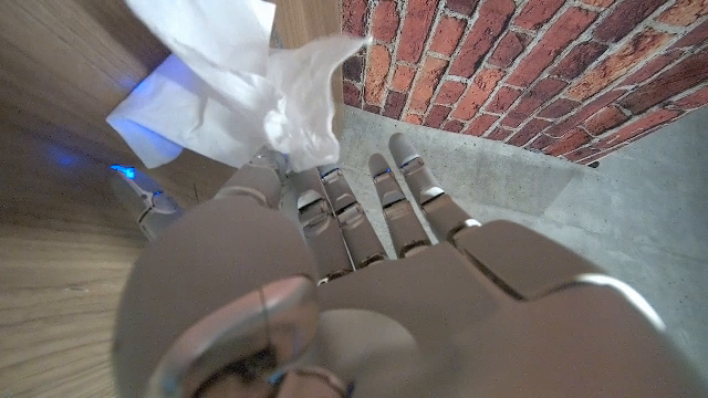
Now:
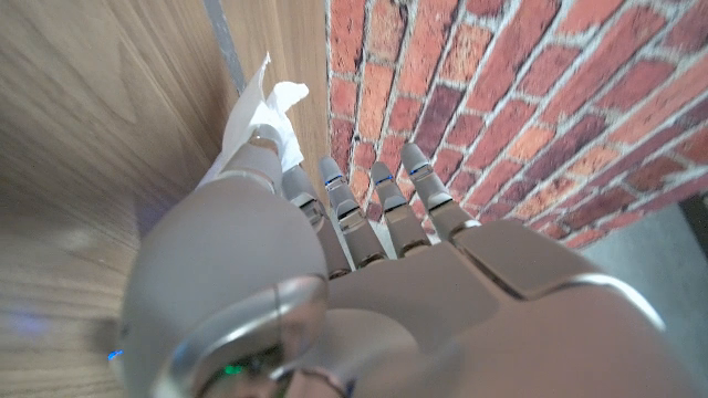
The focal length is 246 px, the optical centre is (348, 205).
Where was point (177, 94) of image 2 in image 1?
out of view
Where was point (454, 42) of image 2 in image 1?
out of view
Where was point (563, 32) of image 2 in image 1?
out of view
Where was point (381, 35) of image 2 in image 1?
out of view
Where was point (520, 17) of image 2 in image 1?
out of view
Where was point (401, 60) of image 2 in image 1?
out of view
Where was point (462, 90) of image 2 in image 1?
out of view
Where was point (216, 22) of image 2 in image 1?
out of view
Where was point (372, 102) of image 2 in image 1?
out of view
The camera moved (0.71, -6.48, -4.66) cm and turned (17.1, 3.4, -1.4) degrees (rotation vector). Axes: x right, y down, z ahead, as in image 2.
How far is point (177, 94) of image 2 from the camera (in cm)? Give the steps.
Match in image 1: out of view, so can't triangulate
Depth by eye ≈ 16.6 cm
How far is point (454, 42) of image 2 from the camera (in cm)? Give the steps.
Match in image 1: out of view, so can't triangulate
Depth by eye ≈ 40.3 cm
